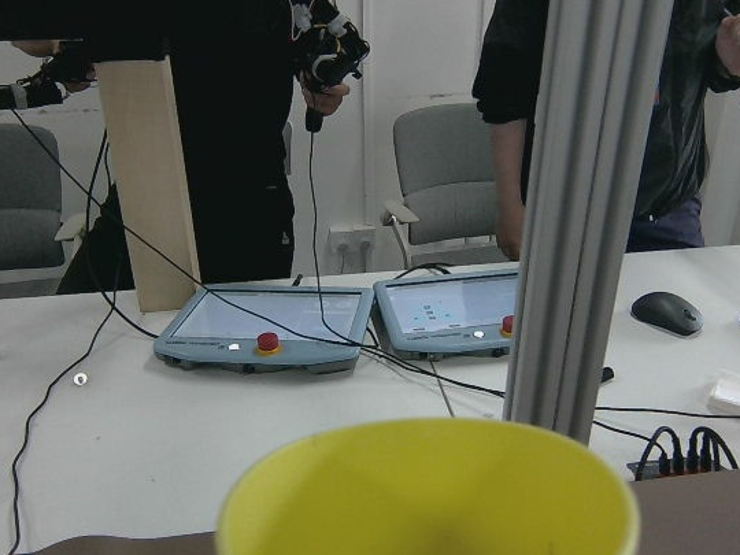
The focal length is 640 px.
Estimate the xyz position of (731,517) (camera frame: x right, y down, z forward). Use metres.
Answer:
(0.287, 0.191, 0.502)

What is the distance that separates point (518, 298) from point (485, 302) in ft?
1.935

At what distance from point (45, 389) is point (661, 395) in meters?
0.819

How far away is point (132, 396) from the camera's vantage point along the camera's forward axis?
846mm

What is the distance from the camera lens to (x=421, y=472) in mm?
136

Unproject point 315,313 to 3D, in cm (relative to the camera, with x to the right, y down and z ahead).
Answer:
(-8.4, 5.5, 98.9)

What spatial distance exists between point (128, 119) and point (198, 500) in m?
0.573

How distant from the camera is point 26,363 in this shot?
923mm

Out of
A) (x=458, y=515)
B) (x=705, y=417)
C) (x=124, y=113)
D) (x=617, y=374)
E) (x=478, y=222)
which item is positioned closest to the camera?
(x=458, y=515)

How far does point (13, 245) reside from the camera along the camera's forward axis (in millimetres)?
1876

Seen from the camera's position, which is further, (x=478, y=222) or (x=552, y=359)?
(x=478, y=222)

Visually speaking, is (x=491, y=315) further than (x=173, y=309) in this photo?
No

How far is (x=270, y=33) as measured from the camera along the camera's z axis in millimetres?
974

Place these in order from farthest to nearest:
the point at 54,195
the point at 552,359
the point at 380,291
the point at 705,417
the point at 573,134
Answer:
1. the point at 54,195
2. the point at 380,291
3. the point at 705,417
4. the point at 552,359
5. the point at 573,134

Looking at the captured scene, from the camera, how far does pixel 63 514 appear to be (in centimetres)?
65.6

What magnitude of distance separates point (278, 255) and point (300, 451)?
50.88 inches

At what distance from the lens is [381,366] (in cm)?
90.3

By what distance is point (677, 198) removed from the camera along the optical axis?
135.9 cm

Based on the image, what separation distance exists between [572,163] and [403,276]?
0.757 metres

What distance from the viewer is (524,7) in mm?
1241

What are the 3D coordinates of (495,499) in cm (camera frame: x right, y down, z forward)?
(2.6, 4.6, 13.3)

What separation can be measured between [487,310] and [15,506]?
2.203ft
